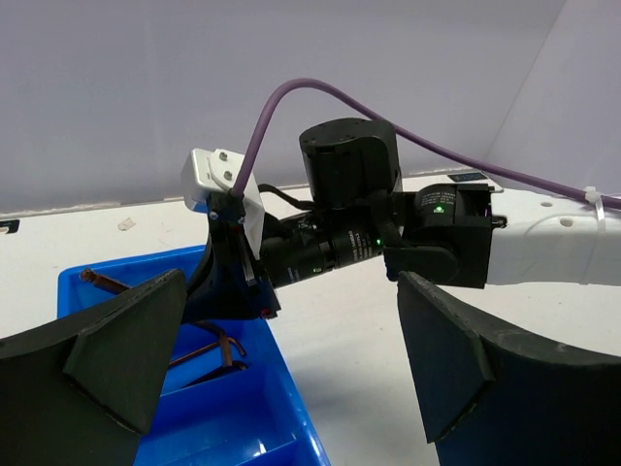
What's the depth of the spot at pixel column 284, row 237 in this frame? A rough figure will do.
0.31 m.
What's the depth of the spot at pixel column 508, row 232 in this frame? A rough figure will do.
0.27 m.
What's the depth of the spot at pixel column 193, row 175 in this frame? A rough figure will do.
0.25 m.
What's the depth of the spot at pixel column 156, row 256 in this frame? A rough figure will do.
0.46 m.
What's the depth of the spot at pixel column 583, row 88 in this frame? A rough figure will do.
0.78 m.
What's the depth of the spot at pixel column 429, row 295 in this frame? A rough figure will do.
0.11 m.
